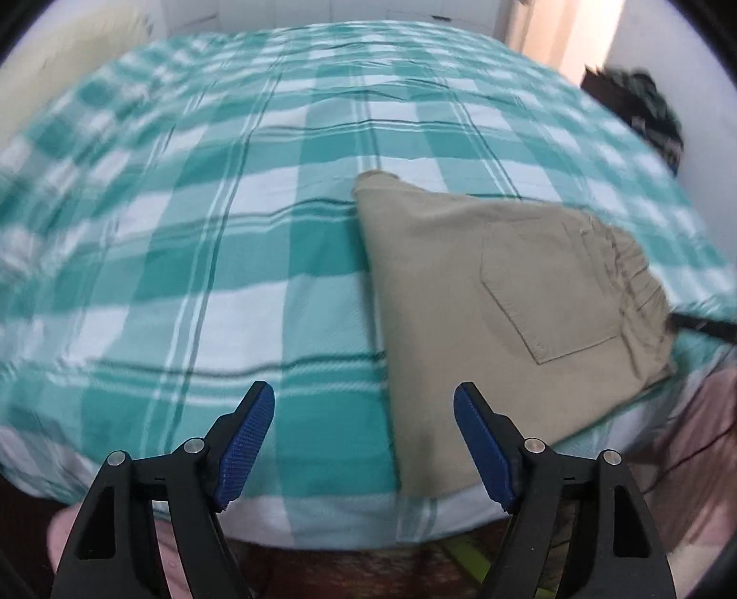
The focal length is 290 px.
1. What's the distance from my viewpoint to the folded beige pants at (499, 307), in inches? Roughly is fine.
8 in
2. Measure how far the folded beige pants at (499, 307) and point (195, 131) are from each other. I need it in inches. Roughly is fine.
20 in
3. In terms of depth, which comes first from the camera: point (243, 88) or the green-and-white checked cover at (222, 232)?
the green-and-white checked cover at (222, 232)
